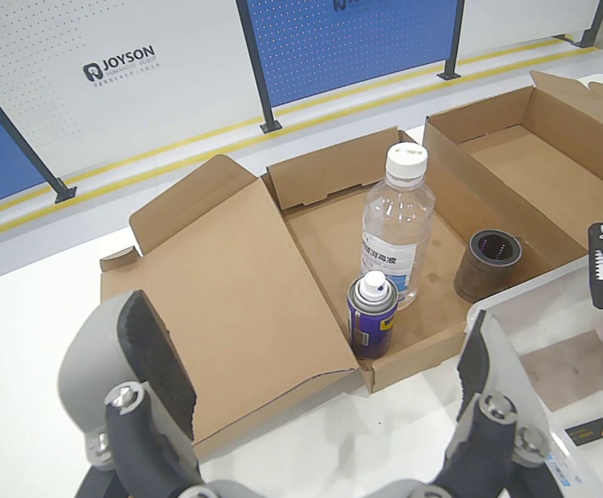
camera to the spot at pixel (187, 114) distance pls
2247 millimetres.
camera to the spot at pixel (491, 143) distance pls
552 millimetres.
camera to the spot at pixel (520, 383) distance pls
84 millimetres.
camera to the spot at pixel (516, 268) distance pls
310 millimetres.
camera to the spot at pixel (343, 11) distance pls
2145 millimetres.
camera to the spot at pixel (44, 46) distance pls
1773 millimetres.
